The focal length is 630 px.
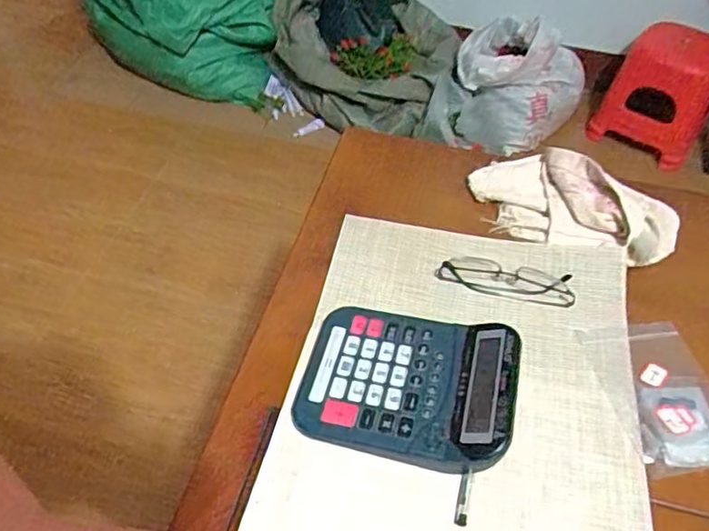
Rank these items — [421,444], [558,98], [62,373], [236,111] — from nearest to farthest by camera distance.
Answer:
[421,444]
[62,373]
[558,98]
[236,111]

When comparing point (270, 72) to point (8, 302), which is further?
point (270, 72)

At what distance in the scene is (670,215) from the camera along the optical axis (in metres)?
0.66

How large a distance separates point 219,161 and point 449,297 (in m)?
1.39

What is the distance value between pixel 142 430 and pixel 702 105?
1592 mm

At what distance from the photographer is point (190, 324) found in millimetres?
1482

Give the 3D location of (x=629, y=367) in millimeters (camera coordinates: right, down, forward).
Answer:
(248, 92, 570)

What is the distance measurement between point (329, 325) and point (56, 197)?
4.550 ft

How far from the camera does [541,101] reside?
1.75 m

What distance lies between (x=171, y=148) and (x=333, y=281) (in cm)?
141.9

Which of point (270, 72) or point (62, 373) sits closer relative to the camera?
point (62, 373)

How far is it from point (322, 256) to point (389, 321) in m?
0.12

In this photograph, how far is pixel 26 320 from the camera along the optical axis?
1.44 m

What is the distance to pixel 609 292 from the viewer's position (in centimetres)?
62.4

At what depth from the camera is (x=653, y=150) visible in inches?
69.44

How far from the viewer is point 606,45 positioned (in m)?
1.79

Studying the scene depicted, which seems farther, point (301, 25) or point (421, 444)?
point (301, 25)

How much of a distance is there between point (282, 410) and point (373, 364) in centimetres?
8.8

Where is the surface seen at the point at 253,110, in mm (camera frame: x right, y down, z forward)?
(-314, -482, 1953)

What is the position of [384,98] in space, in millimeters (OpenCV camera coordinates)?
(87, -487, 1838)

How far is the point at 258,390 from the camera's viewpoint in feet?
1.80

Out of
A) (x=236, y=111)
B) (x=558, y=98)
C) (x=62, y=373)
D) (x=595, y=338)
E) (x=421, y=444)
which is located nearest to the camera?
(x=421, y=444)

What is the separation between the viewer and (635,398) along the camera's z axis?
55.0 cm
